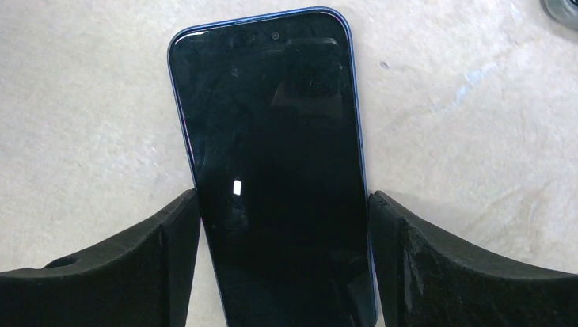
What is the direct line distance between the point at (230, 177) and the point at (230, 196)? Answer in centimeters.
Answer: Somewhere around 0.8 centimeters.
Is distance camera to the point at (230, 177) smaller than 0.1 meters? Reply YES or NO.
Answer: NO.
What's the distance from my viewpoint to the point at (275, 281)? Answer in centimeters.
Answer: It's about 15.4 centimeters away.
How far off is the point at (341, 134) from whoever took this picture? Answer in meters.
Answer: That's 0.137 meters.
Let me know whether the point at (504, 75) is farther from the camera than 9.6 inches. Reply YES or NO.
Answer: NO.
